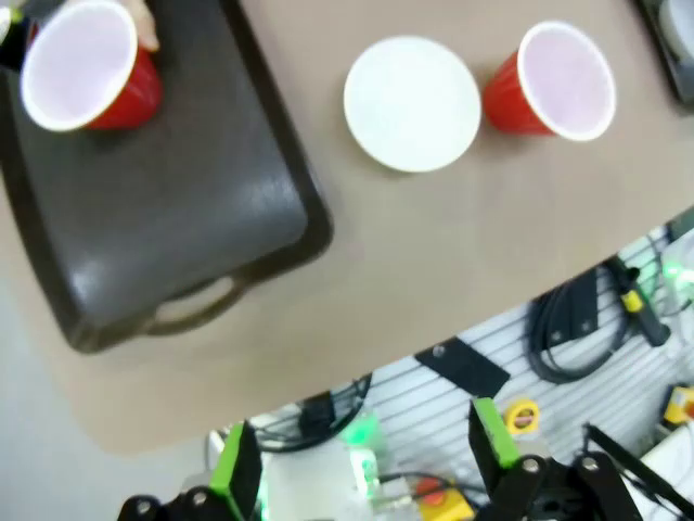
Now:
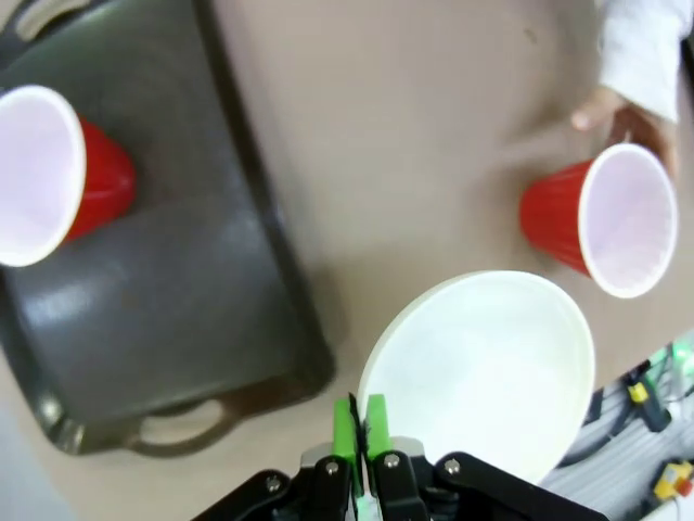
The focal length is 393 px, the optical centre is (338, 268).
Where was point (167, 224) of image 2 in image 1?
[184, 121]
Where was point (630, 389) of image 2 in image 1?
[623, 297]
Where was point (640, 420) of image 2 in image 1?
[640, 336]
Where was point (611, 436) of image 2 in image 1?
[612, 351]
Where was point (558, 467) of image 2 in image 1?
[563, 381]
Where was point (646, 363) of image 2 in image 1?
[635, 270]
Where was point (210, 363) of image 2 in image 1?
[222, 240]
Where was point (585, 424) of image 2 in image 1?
[583, 335]
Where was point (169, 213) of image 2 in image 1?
[186, 112]
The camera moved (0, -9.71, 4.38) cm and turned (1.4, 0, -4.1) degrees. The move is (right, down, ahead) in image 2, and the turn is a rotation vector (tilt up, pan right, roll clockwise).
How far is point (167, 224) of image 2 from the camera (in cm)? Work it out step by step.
Same point in image 1: (184, 121)
Lens distortion: too large to triangulate
Estimated depth ≈ 26.7 cm
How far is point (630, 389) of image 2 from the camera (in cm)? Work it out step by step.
Same point in image 1: (623, 297)
Lens distortion: too large to triangulate
Estimated depth ≈ 48.1 cm
